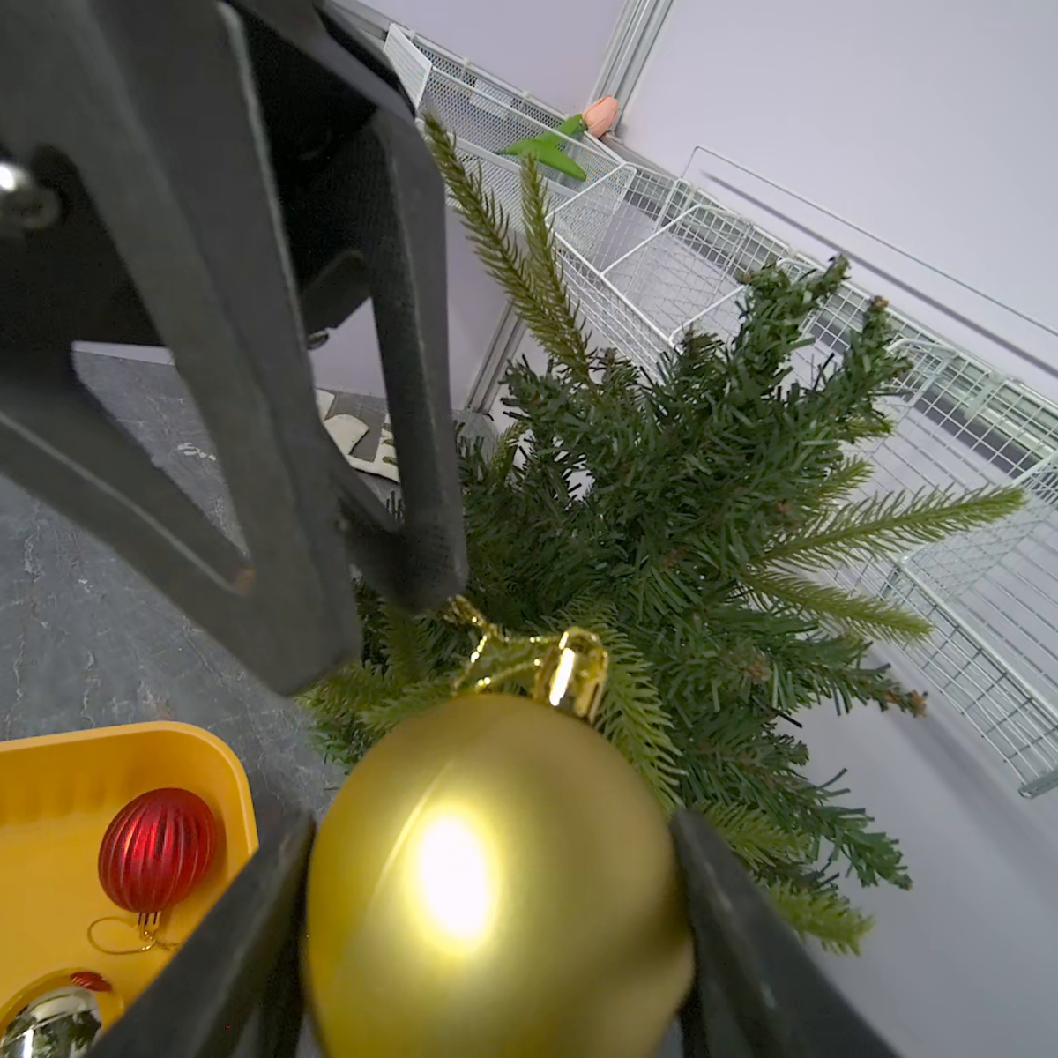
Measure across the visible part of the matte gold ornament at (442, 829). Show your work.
Real size ≈ 4.6 cm
Opposite edges: (321, 829), (666, 829)
Size in the image = 666 − 321 = 345 px
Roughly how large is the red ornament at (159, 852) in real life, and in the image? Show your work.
Real size ≈ 5.6 cm
Opposite edges: (121, 808), (193, 891)
Size in the image = √((193 − 121)² + (891 − 808)²) = 110 px
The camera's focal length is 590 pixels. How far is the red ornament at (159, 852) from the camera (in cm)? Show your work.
Depth = focal length × real size / size in the image = 590 × 5.6 / 110 = 30.0 cm
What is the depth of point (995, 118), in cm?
40.3
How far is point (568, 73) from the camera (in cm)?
72.4
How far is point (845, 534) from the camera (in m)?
0.240
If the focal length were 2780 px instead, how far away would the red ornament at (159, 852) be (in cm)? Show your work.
Depth = focal length × real size / size in the image = 2780 × 5.6 / 110 = 141.5 cm
